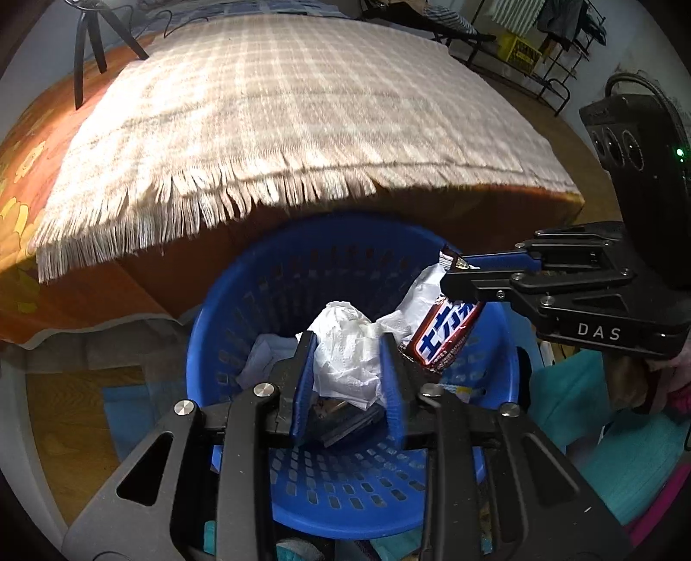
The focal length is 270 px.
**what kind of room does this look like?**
a bedroom

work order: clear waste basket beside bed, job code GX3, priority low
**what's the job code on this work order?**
GX3

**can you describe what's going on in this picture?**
two black grippers are working over a blue plastic basket with rubbish in it, one of them by some crumpled white tissue and the other holding a snack wrapper. behind the basket is a bed with a pale checked, fringed blanket over an orange cover. there's a rack with clothes on it in the back corner.

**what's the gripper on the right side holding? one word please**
wrapper

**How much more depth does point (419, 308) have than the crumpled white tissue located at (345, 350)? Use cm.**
About 6 centimeters

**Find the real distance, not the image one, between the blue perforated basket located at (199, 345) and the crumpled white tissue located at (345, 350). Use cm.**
About 10 centimeters

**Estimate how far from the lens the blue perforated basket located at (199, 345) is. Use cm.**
About 15 centimeters

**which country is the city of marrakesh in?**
morocco

